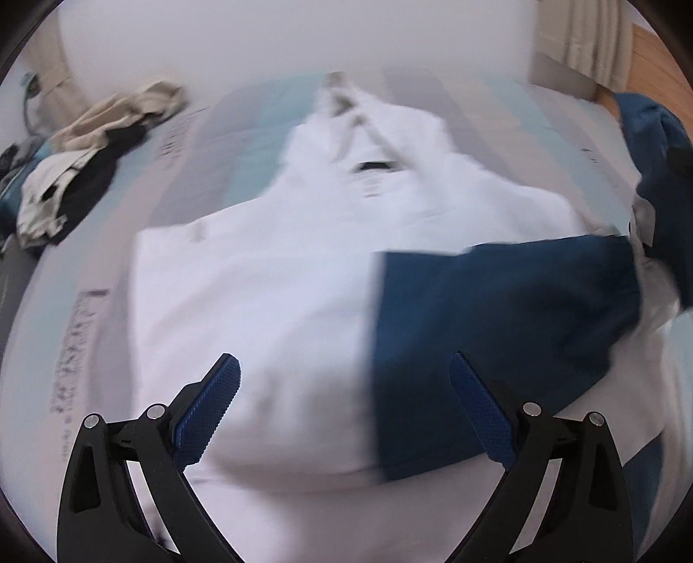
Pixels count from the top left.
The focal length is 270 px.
Prompt: Estimate the camera's range to pixel (406, 367). (in cm) Answer in JSON.
Response: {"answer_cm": 16.4}

Prompt: Any idea how far the bed sheet at (498, 121) is from pixel (304, 167)? (in cm) Answer in JSON.
Response: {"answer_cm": 43.7}

Prompt: How far is the bed sheet at (498, 121) from where the picture was taken? (in cm) Answer in JSON.
Response: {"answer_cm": 41.1}

